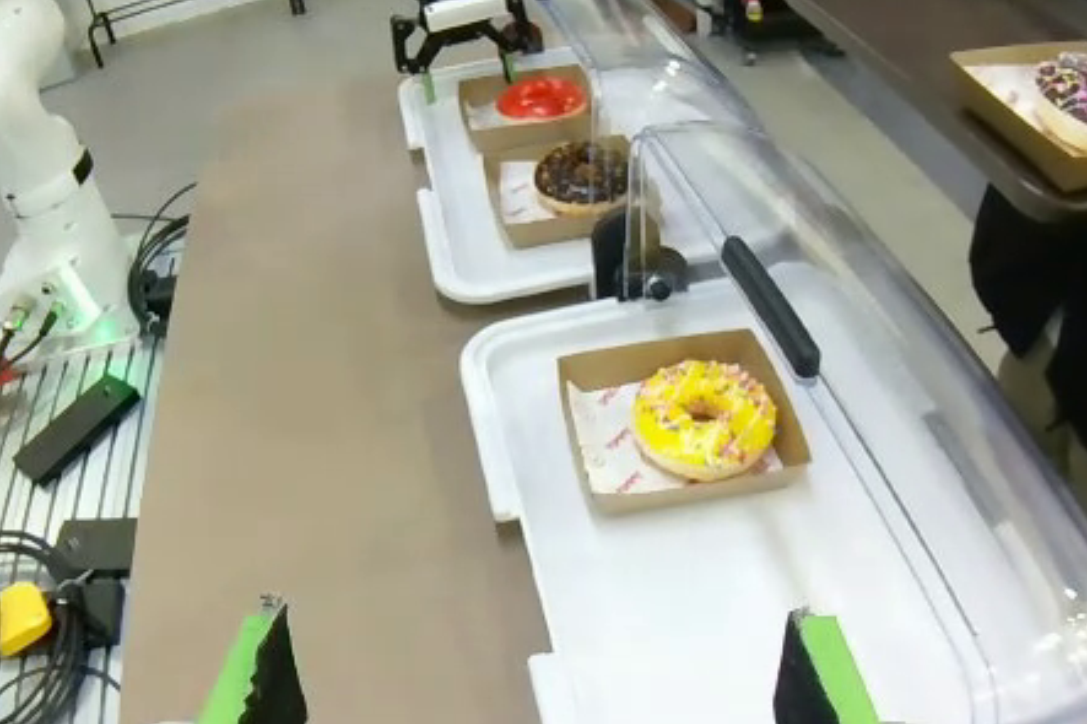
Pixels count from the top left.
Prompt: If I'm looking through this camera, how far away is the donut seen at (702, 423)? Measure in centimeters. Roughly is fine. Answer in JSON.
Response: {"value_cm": 56}

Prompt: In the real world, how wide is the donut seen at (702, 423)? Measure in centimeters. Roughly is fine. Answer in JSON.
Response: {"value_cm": 9}

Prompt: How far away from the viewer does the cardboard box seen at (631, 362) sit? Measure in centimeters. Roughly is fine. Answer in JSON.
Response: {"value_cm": 62}

